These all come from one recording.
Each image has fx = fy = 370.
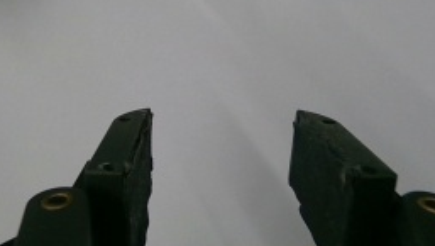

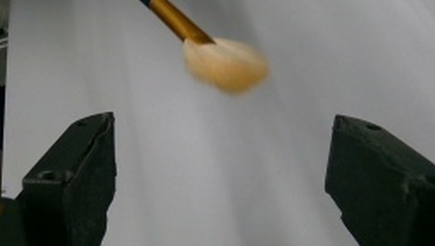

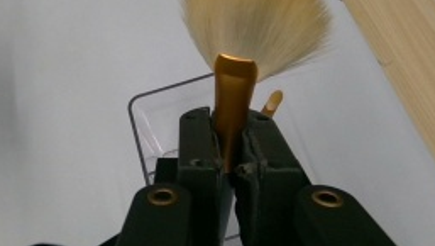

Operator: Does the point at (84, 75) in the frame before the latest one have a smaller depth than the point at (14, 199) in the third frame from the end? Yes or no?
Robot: no
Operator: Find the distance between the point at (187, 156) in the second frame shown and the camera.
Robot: approx. 201 millimeters
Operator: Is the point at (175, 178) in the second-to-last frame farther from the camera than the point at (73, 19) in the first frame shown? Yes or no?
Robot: no
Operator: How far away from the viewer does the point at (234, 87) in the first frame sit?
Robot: approx. 214 millimeters
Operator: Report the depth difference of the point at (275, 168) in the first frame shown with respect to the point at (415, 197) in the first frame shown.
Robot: approx. 116 millimeters
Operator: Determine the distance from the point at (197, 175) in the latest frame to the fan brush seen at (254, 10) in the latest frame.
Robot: approx. 39 millimeters
